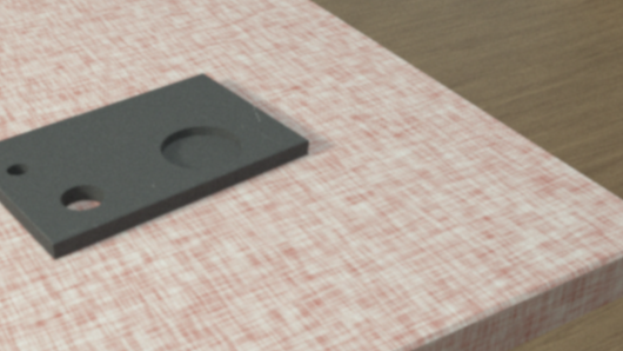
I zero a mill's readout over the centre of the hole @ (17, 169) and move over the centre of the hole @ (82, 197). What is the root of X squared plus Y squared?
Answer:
About 4.2 centimeters.
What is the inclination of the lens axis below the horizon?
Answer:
About 33 deg.
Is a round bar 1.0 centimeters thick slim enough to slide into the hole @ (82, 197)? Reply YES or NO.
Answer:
YES.
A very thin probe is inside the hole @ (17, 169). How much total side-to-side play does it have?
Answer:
About 1.1 centimeters.
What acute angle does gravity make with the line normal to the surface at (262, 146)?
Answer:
About 0 deg.
